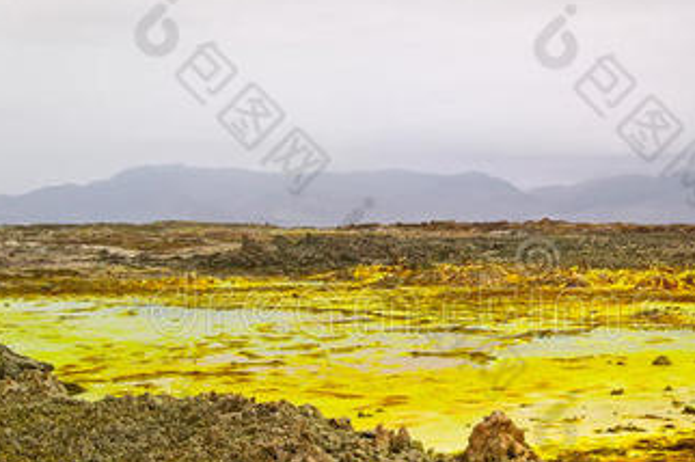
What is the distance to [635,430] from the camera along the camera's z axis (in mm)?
16743

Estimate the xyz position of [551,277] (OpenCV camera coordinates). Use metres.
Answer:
(13.00, 2.96, 56.94)

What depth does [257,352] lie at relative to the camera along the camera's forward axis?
28.6 meters

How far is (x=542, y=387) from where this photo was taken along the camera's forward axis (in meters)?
21.6

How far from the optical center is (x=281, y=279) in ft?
206

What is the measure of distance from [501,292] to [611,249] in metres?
22.4

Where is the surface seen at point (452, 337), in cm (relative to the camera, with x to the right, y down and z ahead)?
(368, 376, 3152)

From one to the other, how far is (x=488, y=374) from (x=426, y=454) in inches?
418

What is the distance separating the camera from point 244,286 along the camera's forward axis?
57.6 metres

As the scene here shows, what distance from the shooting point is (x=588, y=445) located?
15.7 metres

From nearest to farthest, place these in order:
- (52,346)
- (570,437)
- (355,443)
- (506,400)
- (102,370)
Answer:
(355,443)
(570,437)
(506,400)
(102,370)
(52,346)

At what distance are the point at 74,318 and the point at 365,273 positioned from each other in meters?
27.4

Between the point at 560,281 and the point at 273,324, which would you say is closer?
the point at 273,324

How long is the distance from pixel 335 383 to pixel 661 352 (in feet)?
35.0

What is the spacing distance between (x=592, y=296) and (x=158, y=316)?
22574mm

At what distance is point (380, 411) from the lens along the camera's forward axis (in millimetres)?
19199

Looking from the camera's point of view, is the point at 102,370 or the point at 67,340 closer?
the point at 102,370

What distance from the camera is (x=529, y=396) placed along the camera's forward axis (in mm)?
20525

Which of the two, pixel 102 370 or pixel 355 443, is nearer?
pixel 355 443

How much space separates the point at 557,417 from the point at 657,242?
60.6m

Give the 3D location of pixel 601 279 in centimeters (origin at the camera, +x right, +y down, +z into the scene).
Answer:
(1554, 298, 5453)

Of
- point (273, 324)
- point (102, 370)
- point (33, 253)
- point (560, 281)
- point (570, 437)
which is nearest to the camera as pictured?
point (570, 437)

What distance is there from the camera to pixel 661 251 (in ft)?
225
